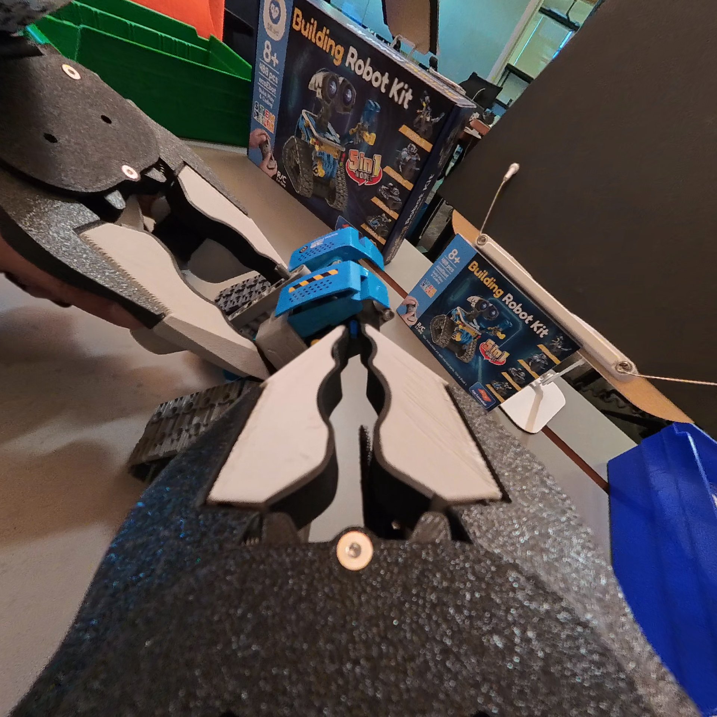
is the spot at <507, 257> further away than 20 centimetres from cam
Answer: yes
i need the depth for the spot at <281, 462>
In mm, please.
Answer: Roughly 71 millimetres.
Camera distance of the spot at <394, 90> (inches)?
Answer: Close to 13.8 inches.
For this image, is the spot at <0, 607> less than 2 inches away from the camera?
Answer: no
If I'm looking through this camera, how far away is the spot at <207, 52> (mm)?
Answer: It's 575 millimetres away.
